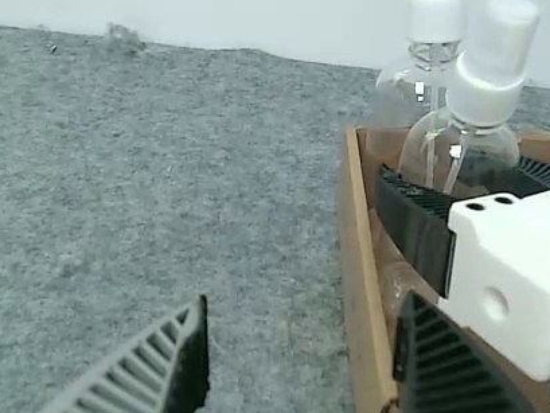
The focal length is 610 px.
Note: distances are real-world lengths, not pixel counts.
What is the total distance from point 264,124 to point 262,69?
6.8cm

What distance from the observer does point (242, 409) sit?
9.47 inches

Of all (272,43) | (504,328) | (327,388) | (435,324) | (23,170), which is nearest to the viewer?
(435,324)

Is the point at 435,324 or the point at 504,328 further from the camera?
the point at 504,328

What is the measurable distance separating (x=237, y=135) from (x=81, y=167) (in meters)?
0.096

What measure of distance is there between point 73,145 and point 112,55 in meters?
0.114

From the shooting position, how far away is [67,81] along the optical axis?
0.418 metres

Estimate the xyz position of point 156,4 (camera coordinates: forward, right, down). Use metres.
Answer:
(0.483, -0.093, -0.159)

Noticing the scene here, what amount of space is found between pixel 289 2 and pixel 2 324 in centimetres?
30.9

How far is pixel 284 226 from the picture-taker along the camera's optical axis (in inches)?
12.70

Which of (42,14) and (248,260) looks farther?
(42,14)

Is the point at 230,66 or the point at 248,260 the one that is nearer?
the point at 248,260

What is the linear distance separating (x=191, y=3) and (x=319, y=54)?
10.7cm

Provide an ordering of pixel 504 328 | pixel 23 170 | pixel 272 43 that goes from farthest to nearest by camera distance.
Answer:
pixel 272 43 > pixel 23 170 > pixel 504 328

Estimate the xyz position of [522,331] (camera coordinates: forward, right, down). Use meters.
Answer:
(0.153, 0.062, 0.031)

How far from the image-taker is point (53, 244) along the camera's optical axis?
30.7cm

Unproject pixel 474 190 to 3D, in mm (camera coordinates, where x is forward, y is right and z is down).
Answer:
(243, 79, -6)

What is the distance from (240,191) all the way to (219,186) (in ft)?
0.040

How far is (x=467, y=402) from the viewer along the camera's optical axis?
98mm

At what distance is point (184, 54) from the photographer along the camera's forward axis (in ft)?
1.502

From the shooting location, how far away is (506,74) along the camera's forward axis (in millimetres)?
214

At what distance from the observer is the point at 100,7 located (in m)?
0.494

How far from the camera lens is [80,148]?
14.31 inches
